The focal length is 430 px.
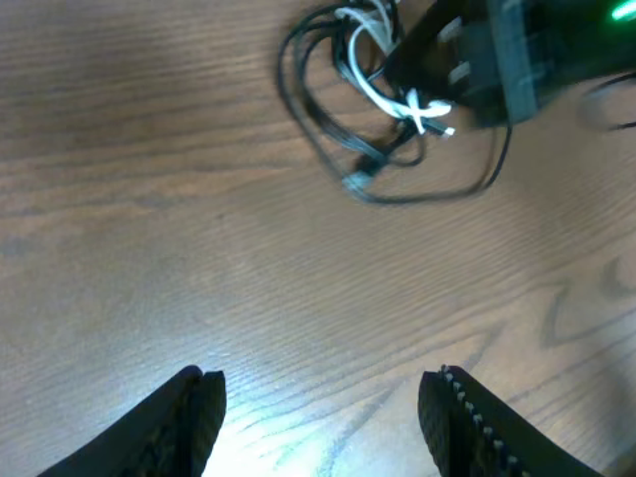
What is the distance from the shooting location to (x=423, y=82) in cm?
23.7

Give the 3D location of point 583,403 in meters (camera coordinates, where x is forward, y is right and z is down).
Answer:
(0.384, 0.241, 0.150)

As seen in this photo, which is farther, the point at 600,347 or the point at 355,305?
the point at 600,347

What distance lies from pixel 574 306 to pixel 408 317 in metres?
0.177

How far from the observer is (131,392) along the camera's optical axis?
266mm

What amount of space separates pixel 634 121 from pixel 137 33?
0.488m

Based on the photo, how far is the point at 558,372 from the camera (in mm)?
378

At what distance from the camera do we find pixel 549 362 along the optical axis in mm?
376

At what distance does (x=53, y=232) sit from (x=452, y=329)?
0.293m

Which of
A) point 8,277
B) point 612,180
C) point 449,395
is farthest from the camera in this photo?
point 612,180

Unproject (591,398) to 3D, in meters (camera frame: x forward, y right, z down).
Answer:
(0.388, 0.251, 0.147)

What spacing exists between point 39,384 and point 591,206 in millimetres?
476

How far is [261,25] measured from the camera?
0.322 meters

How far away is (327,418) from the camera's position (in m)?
0.305

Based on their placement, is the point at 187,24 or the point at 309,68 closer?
the point at 187,24

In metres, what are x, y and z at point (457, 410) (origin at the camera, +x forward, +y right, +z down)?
(0.082, 0.027, 0.033)

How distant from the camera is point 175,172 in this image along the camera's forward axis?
289 millimetres

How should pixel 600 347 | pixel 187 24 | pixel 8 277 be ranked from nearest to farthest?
pixel 8 277
pixel 187 24
pixel 600 347

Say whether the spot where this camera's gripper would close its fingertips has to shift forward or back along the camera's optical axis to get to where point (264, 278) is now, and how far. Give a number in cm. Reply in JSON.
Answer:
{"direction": "forward", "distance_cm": 20.6}

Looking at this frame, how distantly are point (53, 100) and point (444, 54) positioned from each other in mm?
236

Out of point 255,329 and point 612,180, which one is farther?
point 612,180

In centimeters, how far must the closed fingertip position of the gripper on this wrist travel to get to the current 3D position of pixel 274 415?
21.7

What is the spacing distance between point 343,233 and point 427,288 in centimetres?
8.3

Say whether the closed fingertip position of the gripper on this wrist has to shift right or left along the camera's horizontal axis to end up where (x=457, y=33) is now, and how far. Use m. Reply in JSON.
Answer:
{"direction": "right", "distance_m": 0.064}

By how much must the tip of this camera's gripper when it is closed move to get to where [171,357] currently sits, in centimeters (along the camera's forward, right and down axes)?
(18.0, -9.4, 4.2)

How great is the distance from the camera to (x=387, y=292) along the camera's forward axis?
0.332 meters

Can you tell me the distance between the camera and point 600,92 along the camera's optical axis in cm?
43.9
